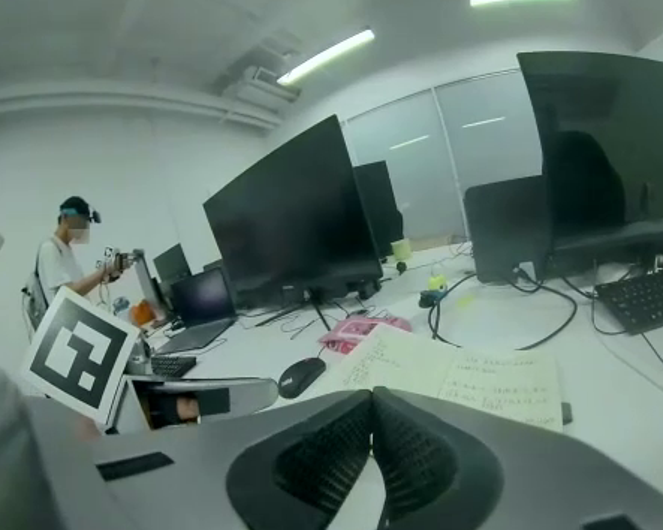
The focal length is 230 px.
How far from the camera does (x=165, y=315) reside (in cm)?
140.4

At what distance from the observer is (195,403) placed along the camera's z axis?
0.142 m

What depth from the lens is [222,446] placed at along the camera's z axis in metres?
0.054

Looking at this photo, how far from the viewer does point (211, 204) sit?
2.605 ft

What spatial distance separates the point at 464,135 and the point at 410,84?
101.9 centimetres

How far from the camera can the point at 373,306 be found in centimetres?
64.0

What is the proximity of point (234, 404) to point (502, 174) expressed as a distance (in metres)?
3.284

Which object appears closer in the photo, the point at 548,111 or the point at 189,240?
the point at 548,111

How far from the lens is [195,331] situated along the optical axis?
91.3cm

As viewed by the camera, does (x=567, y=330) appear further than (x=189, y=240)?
No

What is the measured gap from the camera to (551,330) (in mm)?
266

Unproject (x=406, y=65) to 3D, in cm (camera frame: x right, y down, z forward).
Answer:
(90.7, -275.2, 243.1)

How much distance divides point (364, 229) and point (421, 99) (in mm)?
3122

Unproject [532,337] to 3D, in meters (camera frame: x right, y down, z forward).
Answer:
(0.324, 0.119, 0.274)

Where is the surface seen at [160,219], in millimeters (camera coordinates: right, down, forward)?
(-1957, -525, 2346)

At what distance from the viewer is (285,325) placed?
2.296ft

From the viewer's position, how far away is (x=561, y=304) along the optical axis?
0.308 meters

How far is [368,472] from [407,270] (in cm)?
76.8

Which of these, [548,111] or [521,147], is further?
[521,147]

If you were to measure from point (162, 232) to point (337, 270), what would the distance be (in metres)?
2.652

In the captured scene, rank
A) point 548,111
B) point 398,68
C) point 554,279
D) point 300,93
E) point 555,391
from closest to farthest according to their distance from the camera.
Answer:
point 555,391
point 548,111
point 554,279
point 398,68
point 300,93

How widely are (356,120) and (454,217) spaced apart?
77.81 inches

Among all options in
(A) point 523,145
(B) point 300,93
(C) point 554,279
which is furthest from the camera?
(B) point 300,93
